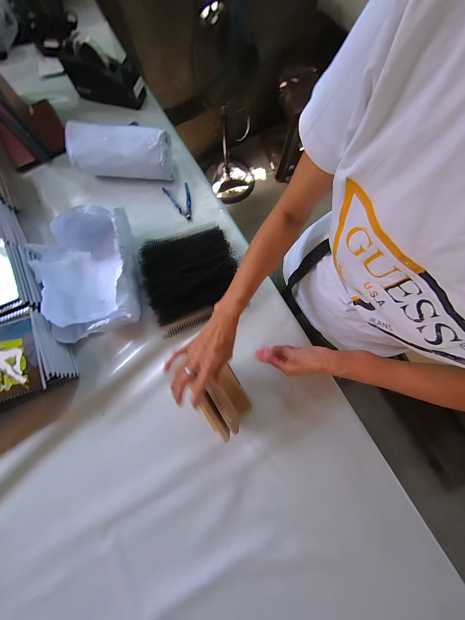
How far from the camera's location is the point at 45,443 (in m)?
0.44

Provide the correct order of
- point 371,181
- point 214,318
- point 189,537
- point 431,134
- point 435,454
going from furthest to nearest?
point 435,454
point 189,537
point 214,318
point 371,181
point 431,134

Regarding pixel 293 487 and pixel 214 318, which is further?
pixel 293 487

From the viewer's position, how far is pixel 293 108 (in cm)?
123.0

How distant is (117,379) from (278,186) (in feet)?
5.79

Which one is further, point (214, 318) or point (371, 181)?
point (214, 318)

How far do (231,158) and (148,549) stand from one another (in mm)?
2092

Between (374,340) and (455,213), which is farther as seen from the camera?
(374,340)

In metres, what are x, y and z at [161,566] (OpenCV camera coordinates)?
(-0.138, 0.501, 0.402)

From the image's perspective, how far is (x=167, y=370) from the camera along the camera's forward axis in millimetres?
347

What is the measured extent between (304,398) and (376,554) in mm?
647

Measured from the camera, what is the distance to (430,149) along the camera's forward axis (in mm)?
148

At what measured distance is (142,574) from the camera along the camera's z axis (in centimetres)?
40.7

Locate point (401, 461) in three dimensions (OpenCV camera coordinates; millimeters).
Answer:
(951, 852, 1156)

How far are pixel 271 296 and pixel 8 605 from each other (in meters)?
0.82

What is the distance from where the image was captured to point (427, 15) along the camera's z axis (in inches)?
4.78

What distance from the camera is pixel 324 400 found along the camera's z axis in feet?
1.54

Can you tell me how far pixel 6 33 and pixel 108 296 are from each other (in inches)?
36.35

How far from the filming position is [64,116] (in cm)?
65.5

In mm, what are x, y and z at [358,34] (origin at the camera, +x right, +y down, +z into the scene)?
(101, -221, 165)

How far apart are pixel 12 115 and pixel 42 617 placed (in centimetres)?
106.9

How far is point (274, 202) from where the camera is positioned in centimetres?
162.3

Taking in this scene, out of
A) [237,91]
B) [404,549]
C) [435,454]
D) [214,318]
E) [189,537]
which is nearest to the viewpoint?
[214,318]
